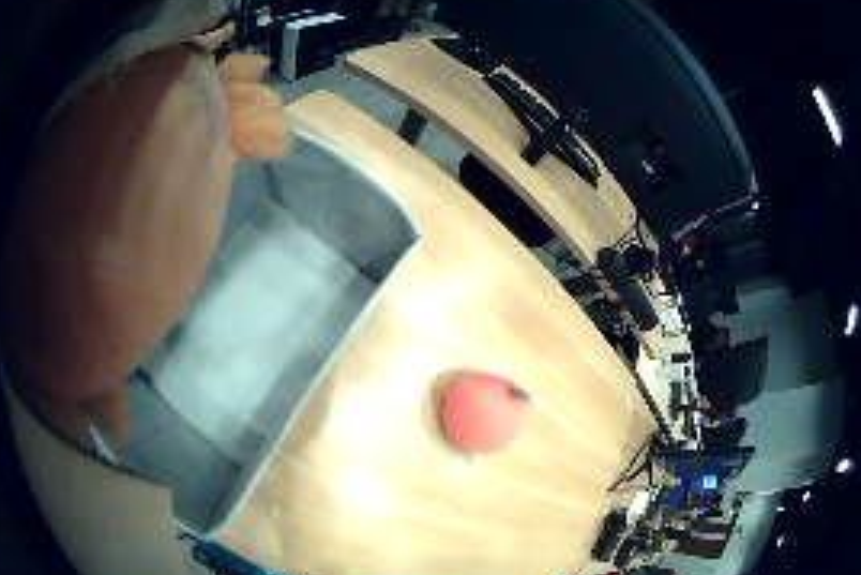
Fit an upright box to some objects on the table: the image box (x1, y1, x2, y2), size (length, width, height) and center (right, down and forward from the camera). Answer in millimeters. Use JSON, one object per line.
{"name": "pink round fruit", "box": [440, 373, 530, 453], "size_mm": [102, 102, 92], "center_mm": [58, 173, 311]}

